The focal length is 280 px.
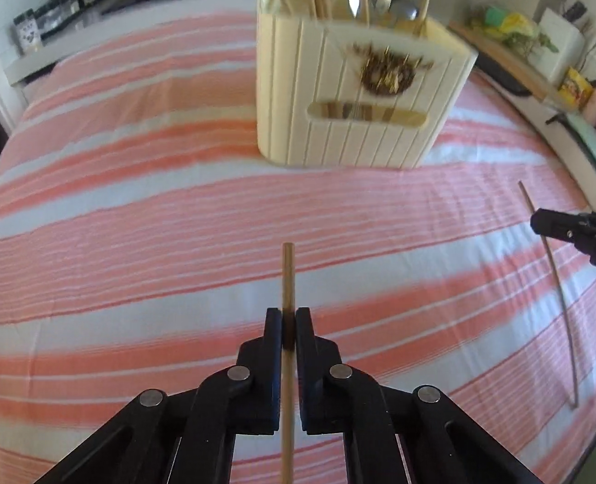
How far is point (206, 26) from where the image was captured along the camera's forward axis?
0.392 metres

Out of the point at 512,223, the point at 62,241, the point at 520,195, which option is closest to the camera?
the point at 62,241

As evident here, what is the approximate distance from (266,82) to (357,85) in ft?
0.184

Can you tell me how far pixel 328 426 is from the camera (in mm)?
62

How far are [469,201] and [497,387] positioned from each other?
6.59 inches

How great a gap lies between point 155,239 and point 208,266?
4.5 cm

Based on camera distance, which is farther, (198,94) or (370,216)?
(198,94)

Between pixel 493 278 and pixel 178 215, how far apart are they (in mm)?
255

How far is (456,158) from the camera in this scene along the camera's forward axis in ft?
0.859

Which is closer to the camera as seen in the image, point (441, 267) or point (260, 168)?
point (441, 267)

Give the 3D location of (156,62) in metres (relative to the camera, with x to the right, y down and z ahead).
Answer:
(-0.199, -0.259, 0.308)

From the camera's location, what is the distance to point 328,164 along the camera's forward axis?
0.689ft

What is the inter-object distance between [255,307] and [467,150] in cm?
28.6

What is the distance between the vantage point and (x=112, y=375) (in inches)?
5.14

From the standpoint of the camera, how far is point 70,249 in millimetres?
165

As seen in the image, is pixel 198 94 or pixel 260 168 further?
pixel 198 94

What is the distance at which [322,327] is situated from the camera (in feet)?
0.536

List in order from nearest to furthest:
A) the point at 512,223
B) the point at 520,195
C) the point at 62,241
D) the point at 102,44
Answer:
the point at 62,241 < the point at 512,223 < the point at 520,195 < the point at 102,44

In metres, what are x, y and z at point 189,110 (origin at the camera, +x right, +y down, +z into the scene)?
(-0.108, -0.133, 0.249)

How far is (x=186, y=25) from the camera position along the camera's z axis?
0.395m

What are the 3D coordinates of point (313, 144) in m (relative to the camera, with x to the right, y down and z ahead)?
(0.011, -0.068, 0.191)

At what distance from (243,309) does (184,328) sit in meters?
0.037

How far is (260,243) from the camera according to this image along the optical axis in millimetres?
187
